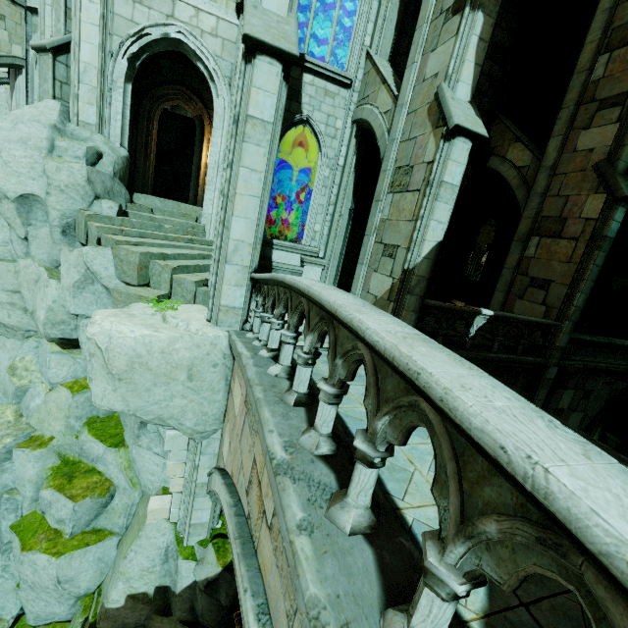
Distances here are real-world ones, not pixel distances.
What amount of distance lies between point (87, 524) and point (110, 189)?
9.33m

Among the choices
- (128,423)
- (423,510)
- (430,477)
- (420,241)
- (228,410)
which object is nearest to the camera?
(423,510)

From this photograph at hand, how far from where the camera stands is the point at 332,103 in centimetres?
1134

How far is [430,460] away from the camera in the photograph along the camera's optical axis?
131 inches

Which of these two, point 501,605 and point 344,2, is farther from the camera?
point 344,2

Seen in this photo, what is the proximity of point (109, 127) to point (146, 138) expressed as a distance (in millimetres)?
6071

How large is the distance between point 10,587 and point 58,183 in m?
11.2

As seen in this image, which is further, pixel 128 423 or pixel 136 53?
pixel 136 53

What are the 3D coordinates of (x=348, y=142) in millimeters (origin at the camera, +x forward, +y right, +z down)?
(11719, 1300, -6390)

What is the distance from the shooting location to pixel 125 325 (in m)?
5.34

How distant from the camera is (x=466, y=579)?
1.22 m

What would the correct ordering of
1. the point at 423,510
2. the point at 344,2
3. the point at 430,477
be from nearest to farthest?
the point at 423,510, the point at 430,477, the point at 344,2

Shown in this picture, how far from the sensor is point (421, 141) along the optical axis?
7496 mm

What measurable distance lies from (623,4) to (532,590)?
48.3 ft

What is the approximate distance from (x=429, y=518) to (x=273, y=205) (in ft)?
63.3

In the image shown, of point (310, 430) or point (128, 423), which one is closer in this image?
point (310, 430)

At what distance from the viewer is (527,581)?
2.25m

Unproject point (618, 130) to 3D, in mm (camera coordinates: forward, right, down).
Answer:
(8680, 8422, -5086)

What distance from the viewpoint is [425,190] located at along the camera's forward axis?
23.5 ft

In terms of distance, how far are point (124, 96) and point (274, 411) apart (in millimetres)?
11111

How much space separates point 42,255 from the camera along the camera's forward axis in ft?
28.9

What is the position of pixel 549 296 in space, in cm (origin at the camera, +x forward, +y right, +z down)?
(996, 746, -54)

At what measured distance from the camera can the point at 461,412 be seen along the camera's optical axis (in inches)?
45.3
